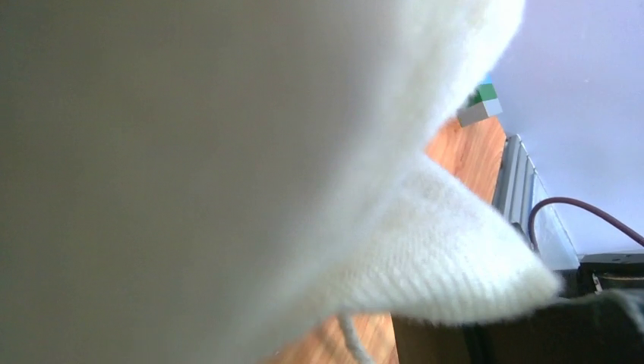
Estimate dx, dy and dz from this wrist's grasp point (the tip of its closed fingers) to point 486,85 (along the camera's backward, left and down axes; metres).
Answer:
(-0.235, -0.188, -0.135)

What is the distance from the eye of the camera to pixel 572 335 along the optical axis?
0.130 feet

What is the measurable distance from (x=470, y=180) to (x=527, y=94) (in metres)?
0.26

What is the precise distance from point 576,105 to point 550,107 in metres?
0.03

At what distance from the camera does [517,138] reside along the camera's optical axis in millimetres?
550

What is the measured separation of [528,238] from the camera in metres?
0.44

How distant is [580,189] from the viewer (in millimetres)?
561

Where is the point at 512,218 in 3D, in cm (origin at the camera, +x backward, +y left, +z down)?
(-43.0, -24.4, 4.5)

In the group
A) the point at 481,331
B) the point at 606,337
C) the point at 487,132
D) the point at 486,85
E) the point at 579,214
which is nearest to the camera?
the point at 606,337

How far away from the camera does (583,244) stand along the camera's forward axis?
0.61m

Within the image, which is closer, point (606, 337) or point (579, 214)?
point (606, 337)

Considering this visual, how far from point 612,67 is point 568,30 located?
79 millimetres

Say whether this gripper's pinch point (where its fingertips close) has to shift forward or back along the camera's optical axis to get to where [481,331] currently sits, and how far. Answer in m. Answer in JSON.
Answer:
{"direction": "back", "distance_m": 0.094}

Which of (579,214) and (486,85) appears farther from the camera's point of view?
(579,214)

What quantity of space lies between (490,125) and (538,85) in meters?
0.12

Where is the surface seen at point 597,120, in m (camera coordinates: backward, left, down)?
(-0.488, -0.405, -0.098)

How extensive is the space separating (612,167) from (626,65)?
0.16 meters

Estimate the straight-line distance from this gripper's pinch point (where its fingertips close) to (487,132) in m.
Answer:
0.38

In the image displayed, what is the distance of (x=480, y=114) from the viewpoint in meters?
0.37

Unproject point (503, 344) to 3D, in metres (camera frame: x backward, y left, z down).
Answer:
(-0.054, -0.029, 0.026)

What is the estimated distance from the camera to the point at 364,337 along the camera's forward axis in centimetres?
19.0

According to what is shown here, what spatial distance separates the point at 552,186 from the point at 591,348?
0.66 meters

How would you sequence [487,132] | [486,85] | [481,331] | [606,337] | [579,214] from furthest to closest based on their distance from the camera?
[579,214], [487,132], [486,85], [481,331], [606,337]

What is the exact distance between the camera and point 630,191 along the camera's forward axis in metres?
0.53

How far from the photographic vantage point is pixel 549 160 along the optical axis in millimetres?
555

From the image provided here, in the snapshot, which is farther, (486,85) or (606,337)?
(486,85)

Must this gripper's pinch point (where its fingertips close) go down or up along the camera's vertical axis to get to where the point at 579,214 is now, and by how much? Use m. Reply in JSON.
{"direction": "down", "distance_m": 0.036}
